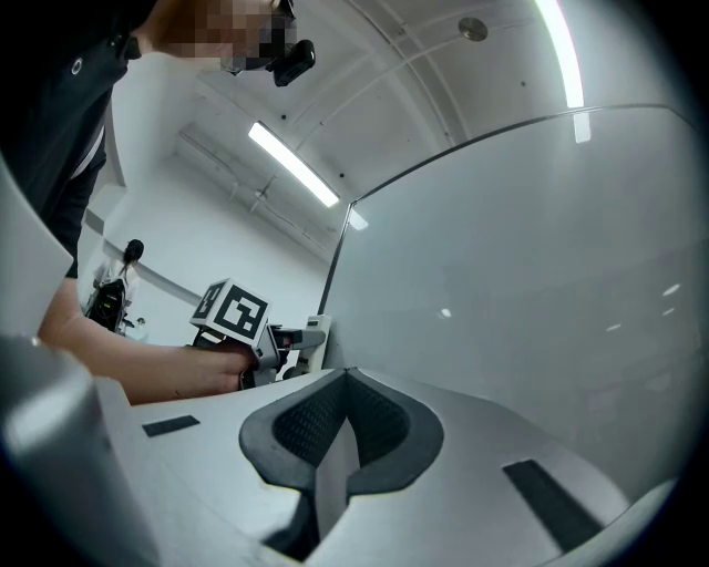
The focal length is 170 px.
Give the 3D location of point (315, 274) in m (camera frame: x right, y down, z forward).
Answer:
(-0.759, -0.151, 3.234)

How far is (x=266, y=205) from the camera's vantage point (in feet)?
7.453

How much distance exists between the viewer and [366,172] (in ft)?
6.700

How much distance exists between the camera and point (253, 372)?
0.179 m

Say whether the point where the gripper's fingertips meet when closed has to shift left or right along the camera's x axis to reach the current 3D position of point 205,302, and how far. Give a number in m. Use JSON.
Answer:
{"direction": "left", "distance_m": 0.177}

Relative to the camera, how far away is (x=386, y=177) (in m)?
2.080

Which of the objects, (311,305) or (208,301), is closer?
(208,301)

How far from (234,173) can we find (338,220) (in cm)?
182.9

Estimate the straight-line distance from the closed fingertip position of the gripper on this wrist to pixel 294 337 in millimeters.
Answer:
154

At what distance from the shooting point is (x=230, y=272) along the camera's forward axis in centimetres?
212.2

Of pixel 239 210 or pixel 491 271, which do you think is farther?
pixel 239 210

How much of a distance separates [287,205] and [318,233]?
0.725 m

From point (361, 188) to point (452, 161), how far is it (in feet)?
7.300

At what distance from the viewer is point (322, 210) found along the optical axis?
8.543 feet

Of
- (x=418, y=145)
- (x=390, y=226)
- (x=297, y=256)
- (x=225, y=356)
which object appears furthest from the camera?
(x=297, y=256)

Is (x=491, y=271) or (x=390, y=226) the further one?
(x=390, y=226)

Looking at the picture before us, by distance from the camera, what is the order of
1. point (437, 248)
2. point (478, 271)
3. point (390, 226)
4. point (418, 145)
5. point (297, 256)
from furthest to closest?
point (297, 256), point (418, 145), point (390, 226), point (437, 248), point (478, 271)

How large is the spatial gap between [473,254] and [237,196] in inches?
124.61

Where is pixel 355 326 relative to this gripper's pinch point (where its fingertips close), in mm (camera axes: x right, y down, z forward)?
(9, 27, 187)

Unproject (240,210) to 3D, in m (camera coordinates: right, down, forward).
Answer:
(-1.827, -1.149, 2.293)

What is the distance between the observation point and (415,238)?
28.9cm

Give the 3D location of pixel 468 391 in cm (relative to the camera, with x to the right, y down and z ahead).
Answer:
(12.1, 11.7, 13.8)

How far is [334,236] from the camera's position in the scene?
3046 mm

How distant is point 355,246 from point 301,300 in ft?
8.968

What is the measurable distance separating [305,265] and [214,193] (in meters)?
1.994

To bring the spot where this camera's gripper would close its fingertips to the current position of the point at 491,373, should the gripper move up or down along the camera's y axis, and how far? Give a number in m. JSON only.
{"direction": "down", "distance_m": 0.042}

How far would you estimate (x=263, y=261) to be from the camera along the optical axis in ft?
8.232
